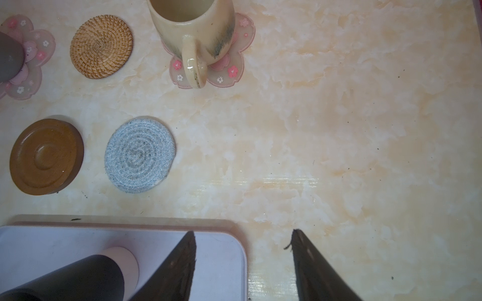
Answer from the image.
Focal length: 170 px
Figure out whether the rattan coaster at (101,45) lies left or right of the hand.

Left, I think.

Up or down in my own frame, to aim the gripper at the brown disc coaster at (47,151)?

To aim directly at the brown disc coaster at (47,151), the end effector must shift, in its own frame, down.

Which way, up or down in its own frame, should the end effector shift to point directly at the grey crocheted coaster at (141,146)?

To aim directly at the grey crocheted coaster at (141,146), the end effector must shift, in its own frame, down.

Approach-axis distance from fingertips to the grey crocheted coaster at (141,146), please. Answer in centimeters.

16.4 cm ahead.

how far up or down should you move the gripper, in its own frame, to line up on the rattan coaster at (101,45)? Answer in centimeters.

The TCP, moving up or down in the gripper's frame to center on the rattan coaster at (101,45), needs to go 9.9 cm up.

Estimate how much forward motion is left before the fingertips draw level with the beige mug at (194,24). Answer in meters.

About 0.154 m, forward only.

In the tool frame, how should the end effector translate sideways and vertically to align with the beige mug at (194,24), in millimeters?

The in-plane displacement from the gripper axis to the beige mug at (194,24) amounts to 49 mm left and 113 mm up.

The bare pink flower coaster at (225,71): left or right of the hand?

Left!

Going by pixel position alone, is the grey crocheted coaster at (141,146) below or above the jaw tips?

In the picture, the grey crocheted coaster at (141,146) is above the jaw tips.

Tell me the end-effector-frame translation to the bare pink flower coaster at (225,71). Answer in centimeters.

Shift 2.5 cm left, 6.3 cm up and 22.3 cm forward.

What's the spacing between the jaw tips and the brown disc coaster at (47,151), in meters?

About 0.350 m.

